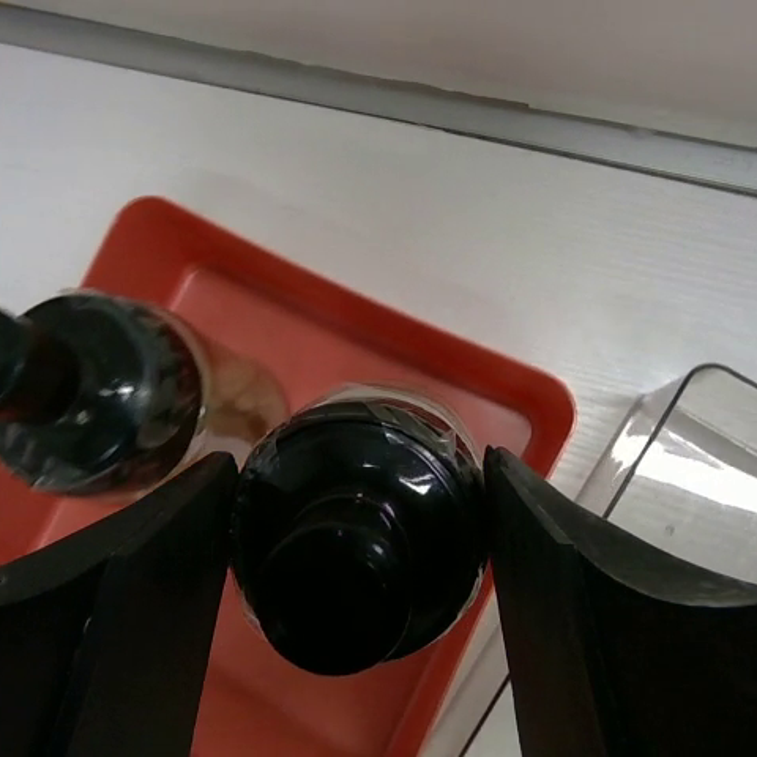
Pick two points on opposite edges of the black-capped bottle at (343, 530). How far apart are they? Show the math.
Actual size ~ 5.2 cm
Opposite edges: (234, 539), (483, 520)
Size in the image = sqrt((483 - 234)**2 + (539 - 520)**2) = 250 px
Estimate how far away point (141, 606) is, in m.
0.089
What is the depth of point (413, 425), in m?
0.128
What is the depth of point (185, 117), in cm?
30.2
